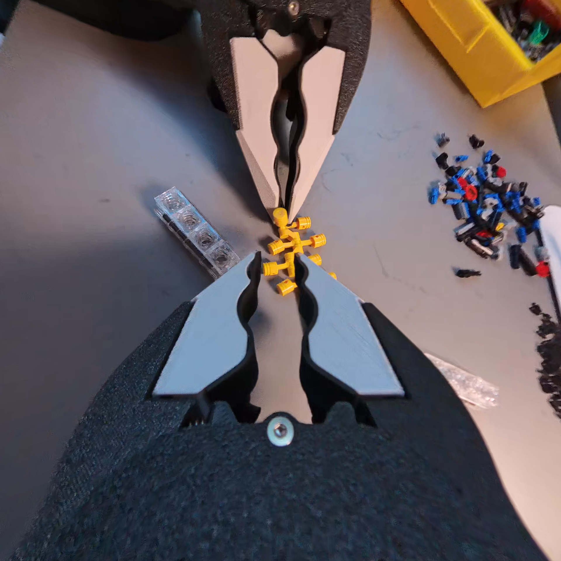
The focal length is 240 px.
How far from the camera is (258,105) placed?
0.136 meters

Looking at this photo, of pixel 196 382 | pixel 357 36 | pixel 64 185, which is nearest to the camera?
pixel 196 382

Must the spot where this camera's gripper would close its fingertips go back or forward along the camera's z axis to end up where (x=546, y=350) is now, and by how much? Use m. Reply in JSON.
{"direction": "forward", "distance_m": 0.064}

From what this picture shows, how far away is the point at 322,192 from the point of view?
206 mm

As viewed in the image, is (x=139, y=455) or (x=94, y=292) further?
(x=94, y=292)

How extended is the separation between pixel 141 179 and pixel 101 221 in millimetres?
41

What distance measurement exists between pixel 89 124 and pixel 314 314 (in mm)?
218

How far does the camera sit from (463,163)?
0.254 m

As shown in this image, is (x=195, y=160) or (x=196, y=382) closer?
(x=196, y=382)

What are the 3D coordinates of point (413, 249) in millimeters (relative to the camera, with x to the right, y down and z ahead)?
(120, -28, 213)

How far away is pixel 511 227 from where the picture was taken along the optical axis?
0.807 ft

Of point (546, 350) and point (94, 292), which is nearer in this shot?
point (94, 292)

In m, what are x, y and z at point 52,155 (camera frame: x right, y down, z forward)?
(-0.158, -0.087, 0.163)

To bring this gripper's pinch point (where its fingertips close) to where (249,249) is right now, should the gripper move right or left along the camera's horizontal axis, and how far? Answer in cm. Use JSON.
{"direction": "left", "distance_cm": 2.3}

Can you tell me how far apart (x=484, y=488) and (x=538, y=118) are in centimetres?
46.5

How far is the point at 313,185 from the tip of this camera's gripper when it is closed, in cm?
9.1

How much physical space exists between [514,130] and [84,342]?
0.483m

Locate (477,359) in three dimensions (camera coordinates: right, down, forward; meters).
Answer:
(0.167, 0.067, 0.200)

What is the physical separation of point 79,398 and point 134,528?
13.4cm

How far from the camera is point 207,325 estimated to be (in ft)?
0.277

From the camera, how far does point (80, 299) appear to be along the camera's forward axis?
0.146 metres

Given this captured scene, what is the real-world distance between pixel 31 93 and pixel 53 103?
1.5 cm

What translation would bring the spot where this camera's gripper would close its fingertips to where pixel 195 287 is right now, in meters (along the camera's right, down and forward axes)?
(-0.059, 0.019, 0.011)

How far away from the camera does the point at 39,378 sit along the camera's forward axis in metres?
0.132

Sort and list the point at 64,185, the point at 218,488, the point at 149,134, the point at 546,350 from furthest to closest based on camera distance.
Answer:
the point at 546,350
the point at 149,134
the point at 64,185
the point at 218,488

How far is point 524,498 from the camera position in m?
0.180

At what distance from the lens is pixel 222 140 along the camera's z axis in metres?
0.196
